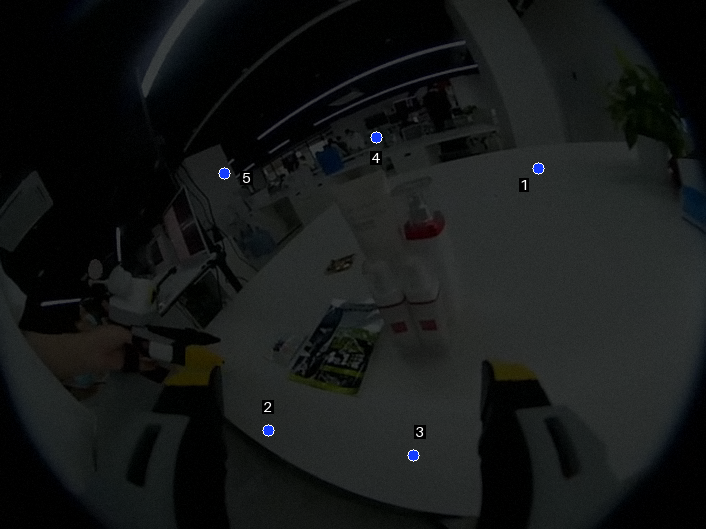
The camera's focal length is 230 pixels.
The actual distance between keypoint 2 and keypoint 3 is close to 6.7 inches.
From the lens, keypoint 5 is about 150.0 inches away.
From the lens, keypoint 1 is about 19.7 inches away.
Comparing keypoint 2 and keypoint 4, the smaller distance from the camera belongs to keypoint 2.
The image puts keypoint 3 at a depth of 5.5 inches.
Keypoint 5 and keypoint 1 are 187.0 inches apart.
